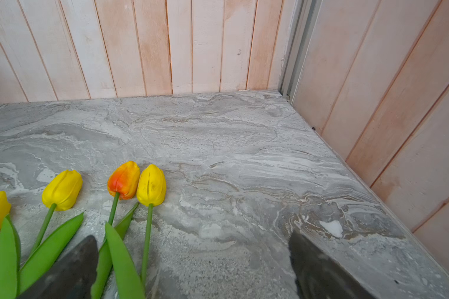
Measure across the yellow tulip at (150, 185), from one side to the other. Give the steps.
True size ≈ 3.2 cm
Edge pixels: (138, 183), (166, 188)
Size in the image = √((166 − 138)² + (188 − 183)²) = 28 px
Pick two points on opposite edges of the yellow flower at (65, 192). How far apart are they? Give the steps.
True size ≈ 3.5 cm
Edge pixels: (52, 180), (75, 201)
Size in the image = √((75 − 52)² + (201 − 180)²) = 31 px
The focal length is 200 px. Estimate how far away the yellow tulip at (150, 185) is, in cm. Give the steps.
Depth = focal length × true size / size in the image = 200 × 3.2 / 28 = 22.9 cm
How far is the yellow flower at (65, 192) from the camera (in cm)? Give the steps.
Depth = focal length × true size / size in the image = 200 × 3.5 / 31 = 22.6 cm
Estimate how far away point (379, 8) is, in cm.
27.0
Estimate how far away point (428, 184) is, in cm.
23.7
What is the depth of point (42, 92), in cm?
46.3
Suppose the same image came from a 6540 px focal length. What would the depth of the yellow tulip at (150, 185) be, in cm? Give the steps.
Depth = focal length × true size / size in the image = 6540 × 3.2 / 28 = 747.4 cm
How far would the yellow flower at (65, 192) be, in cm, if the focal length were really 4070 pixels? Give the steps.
Depth = focal length × true size / size in the image = 4070 × 3.5 / 31 = 459.5 cm
